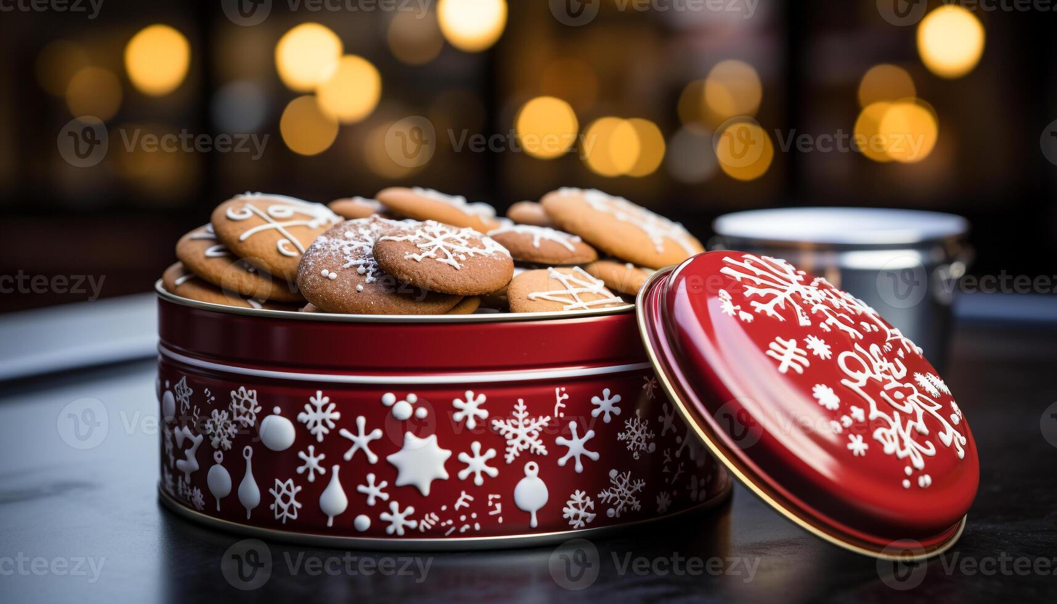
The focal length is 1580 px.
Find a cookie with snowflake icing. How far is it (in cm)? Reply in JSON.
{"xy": [360, 274], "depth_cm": 56.0}
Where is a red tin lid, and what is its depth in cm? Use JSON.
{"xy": [812, 401], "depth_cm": 52.1}
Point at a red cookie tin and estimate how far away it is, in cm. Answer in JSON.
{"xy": [418, 426], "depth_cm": 54.9}
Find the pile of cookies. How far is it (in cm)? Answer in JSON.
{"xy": [424, 255], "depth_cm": 55.3}
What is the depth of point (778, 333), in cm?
54.4
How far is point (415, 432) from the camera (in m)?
0.549
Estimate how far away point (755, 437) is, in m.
0.513
